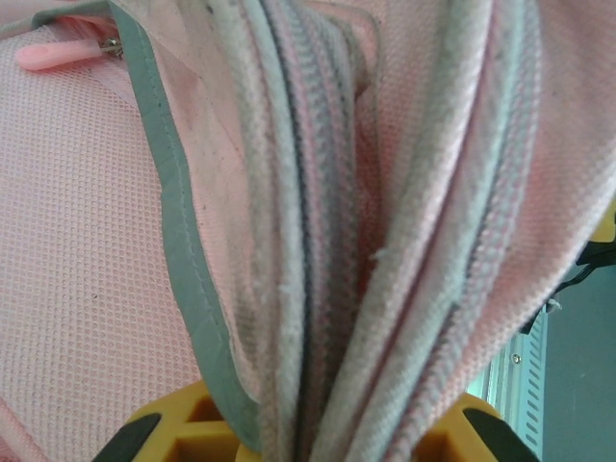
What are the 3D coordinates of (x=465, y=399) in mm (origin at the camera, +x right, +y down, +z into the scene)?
(28, 29, 64)

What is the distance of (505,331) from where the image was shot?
2.13 inches

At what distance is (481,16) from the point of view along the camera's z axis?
0.050m

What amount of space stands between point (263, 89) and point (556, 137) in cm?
4.4

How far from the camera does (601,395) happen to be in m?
0.458

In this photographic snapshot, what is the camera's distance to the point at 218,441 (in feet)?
0.193

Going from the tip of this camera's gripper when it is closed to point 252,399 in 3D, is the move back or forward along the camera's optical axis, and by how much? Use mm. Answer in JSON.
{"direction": "back", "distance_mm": 31}

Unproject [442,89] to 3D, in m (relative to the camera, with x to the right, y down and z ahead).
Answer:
(0.019, -0.019, 0.052)

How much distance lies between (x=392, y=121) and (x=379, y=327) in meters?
0.033

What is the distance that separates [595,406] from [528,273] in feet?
1.774

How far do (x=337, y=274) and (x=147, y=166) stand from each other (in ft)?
0.445

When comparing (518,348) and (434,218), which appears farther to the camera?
(518,348)

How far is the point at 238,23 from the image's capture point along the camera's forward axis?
0.055m

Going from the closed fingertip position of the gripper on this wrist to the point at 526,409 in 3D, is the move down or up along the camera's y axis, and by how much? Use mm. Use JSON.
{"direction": "down", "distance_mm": 148}

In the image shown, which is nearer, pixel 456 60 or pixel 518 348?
pixel 456 60

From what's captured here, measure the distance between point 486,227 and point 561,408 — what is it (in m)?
0.481

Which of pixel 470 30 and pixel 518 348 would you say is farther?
pixel 518 348

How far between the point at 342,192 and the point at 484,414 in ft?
0.142

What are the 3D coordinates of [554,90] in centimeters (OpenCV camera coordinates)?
(3.8, -2.1, 5.6)

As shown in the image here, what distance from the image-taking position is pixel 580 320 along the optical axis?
49.4 centimetres

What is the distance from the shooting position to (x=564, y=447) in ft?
1.269

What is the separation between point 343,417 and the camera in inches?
2.19

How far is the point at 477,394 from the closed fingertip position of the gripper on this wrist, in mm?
321

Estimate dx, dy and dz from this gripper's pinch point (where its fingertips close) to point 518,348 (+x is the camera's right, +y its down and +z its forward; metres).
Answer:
(0.230, 0.095, 0.306)

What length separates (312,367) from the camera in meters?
0.060
